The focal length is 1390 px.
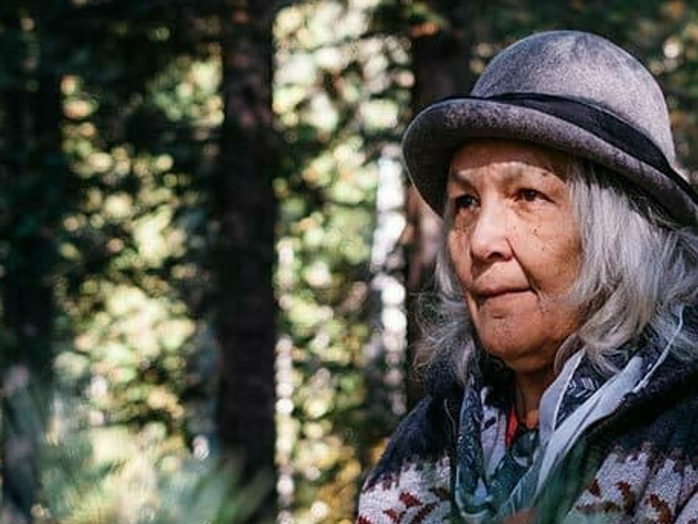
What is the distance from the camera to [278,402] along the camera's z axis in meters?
10.1

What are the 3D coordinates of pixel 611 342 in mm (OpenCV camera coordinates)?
(412, 127, 2173)

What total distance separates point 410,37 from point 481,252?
5539mm

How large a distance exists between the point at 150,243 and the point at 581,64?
15.0m

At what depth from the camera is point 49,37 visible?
29.9 feet

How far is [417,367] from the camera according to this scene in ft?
9.24

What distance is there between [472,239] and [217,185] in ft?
22.1

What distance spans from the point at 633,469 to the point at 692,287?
0.43 m

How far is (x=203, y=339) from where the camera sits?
12.8 meters

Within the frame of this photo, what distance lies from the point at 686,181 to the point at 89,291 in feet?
32.5

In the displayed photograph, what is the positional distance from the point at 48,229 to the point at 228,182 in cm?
216

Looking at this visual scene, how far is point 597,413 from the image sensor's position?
2.00 metres

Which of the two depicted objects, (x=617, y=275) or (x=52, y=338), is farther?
(x=52, y=338)

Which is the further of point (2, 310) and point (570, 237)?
point (2, 310)

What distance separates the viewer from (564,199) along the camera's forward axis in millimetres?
2326

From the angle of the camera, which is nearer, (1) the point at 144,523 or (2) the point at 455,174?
(1) the point at 144,523

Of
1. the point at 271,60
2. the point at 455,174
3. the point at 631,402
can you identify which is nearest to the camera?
the point at 631,402

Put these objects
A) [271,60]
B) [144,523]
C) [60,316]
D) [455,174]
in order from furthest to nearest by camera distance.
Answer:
[60,316]
[271,60]
[455,174]
[144,523]

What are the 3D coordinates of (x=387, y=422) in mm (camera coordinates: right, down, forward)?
(239, 1005, 8672)

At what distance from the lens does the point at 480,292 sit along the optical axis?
2318mm

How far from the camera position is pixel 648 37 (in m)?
9.68

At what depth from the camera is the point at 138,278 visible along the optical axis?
10405mm

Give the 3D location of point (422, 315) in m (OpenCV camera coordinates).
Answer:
(0.19, 0.14, 3.57)
